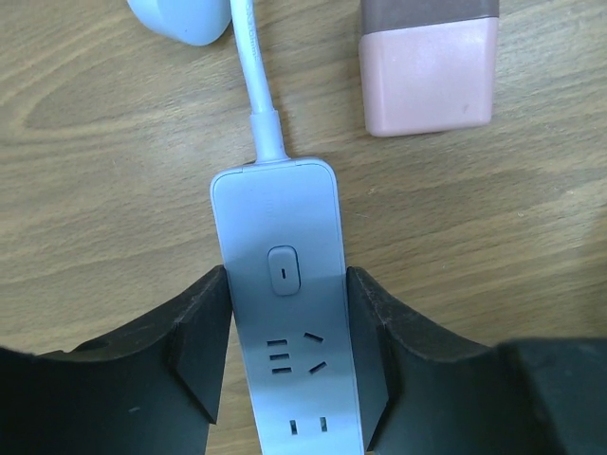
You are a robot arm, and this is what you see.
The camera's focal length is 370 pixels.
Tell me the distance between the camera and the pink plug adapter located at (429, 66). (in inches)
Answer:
4.5
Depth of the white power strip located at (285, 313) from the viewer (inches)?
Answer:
5.5
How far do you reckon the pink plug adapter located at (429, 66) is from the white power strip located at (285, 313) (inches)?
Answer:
3.8
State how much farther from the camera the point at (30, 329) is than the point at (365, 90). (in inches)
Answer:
2.5
